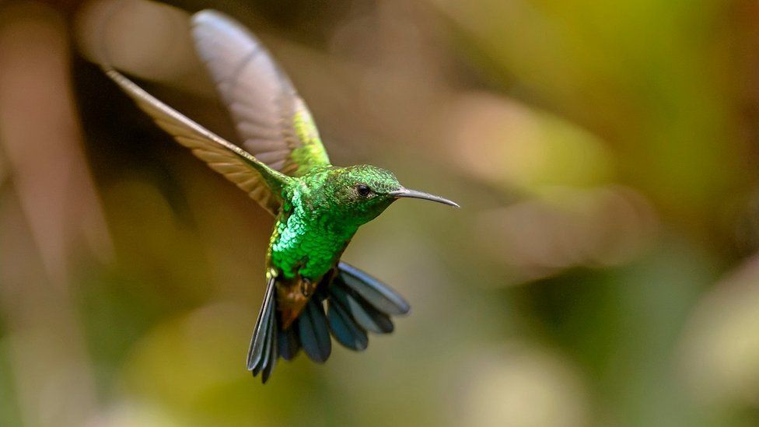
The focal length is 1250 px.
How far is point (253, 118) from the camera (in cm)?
33.0
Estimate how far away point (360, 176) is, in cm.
26.6
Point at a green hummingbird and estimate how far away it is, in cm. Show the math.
Pixel: (289, 197)
Edge pixels: (205, 10), (358, 349)
Apparent size = sqrt((358 - 205)^2 + (349 - 10)^2) = 372 px
True size ≈ 9.2 cm
Depth = focal length * true size / apparent size = 1250 * 9.2 / 372 = 30.9 cm
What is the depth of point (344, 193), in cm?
27.0
